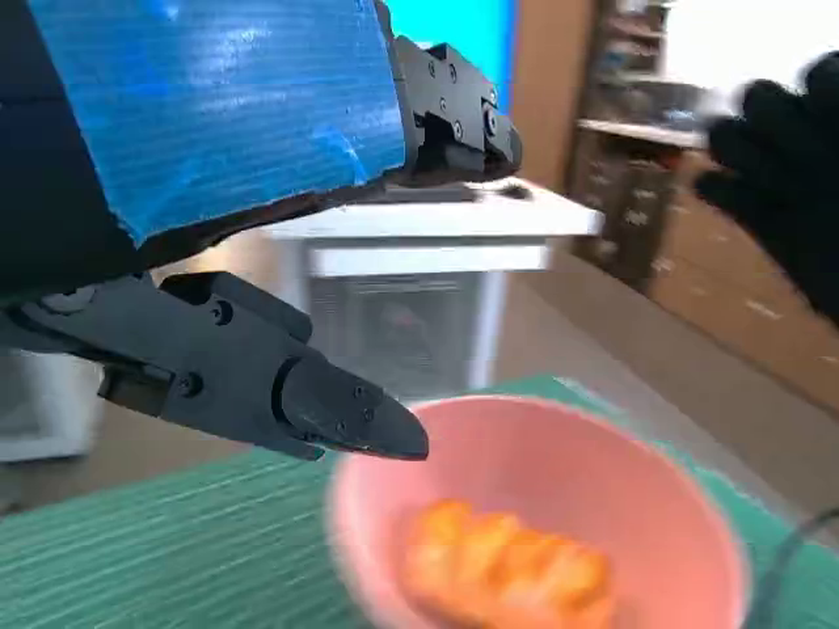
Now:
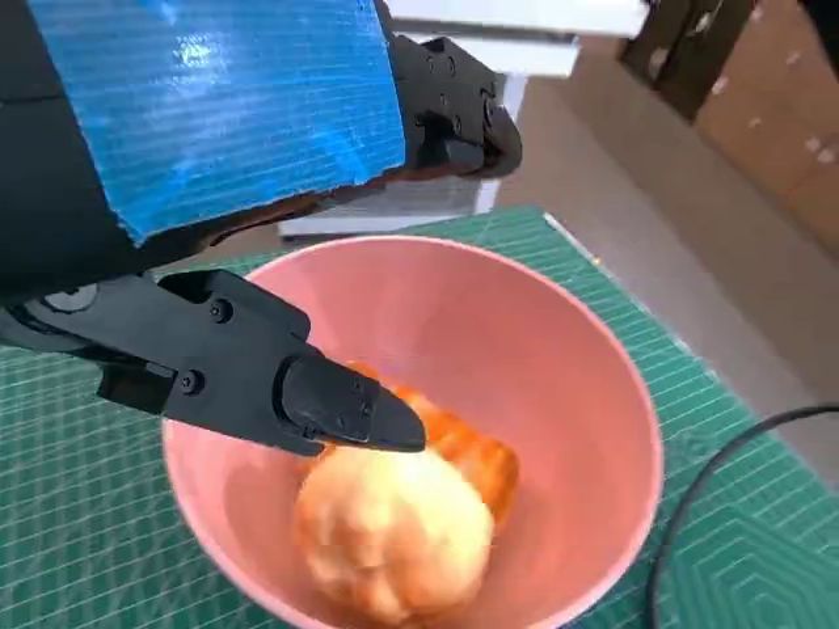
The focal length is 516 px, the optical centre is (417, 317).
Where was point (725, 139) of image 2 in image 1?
[681, 308]
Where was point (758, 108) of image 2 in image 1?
[701, 280]
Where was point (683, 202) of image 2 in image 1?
[660, 365]
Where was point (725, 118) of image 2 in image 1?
[676, 291]
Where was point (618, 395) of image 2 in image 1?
[681, 498]
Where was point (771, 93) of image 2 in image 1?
[709, 268]
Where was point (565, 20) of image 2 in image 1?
[534, 228]
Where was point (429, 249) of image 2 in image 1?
[499, 403]
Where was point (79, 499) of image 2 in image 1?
out of view
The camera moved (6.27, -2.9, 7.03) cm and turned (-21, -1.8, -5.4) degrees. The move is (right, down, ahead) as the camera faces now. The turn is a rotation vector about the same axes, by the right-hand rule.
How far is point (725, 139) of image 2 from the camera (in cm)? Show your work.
Same point in image 1: (681, 308)
Lens distortion: small
Corrected for the turn = (681, 308) rotated by (21, 1.8, 5.4) degrees = (730, 136)
Shift in x = 730 − 725 = 5 px, too small to triangulate
Depth ≈ 214.9 cm
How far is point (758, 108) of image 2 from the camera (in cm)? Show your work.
Same point in image 1: (701, 280)
Lens distortion: small
Corrected for the turn = (701, 280) rotated by (21, 1.8, 5.4) degrees = (762, 105)
Shift in x = 762 − 758 = 4 px, too small to triangulate
Depth ≈ 199.5 cm
